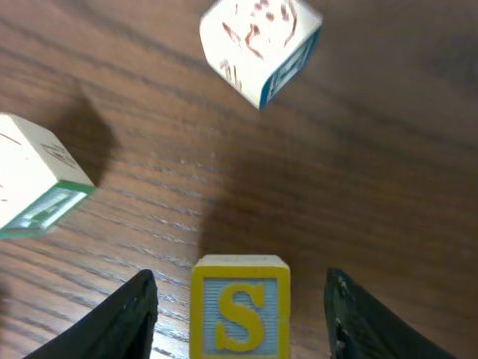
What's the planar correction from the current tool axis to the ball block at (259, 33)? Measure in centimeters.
right 0.8 cm and up 7.0 cm
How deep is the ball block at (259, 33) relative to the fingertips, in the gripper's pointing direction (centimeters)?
4.6 cm
